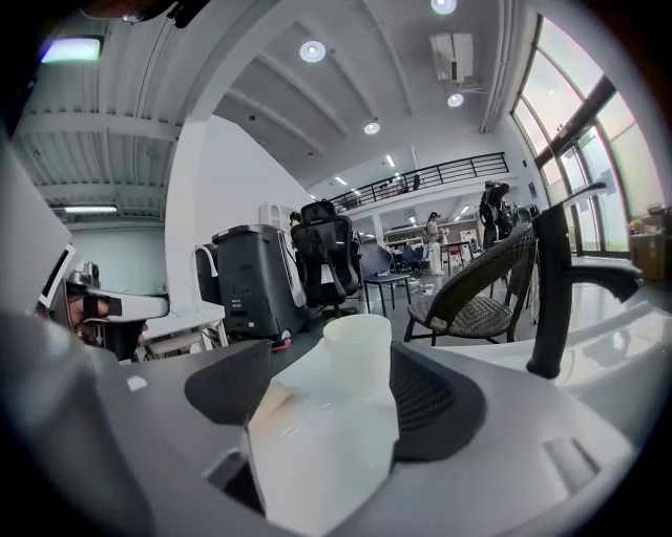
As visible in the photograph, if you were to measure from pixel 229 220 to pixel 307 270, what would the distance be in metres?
1.64

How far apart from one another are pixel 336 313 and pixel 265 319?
2.151 feet

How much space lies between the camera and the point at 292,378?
198mm

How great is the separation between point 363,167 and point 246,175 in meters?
5.57

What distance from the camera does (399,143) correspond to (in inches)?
191.65

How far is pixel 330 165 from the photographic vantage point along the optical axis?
6.43 m

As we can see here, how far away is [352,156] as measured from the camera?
588.5 centimetres

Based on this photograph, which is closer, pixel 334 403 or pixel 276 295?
pixel 334 403

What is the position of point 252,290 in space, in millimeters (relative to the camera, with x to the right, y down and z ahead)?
(-602, 179, 1123)

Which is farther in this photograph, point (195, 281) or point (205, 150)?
point (205, 150)

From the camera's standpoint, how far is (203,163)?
1.65 metres

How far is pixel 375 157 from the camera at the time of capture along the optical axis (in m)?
5.51

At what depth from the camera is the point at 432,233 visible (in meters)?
3.61

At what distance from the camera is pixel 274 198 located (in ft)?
9.72

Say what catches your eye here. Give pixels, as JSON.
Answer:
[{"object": "white cup", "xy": [357, 342]}]

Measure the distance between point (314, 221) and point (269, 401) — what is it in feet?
3.89

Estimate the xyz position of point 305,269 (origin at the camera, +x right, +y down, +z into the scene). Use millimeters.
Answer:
(-240, 23, 1383)

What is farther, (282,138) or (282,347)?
(282,138)
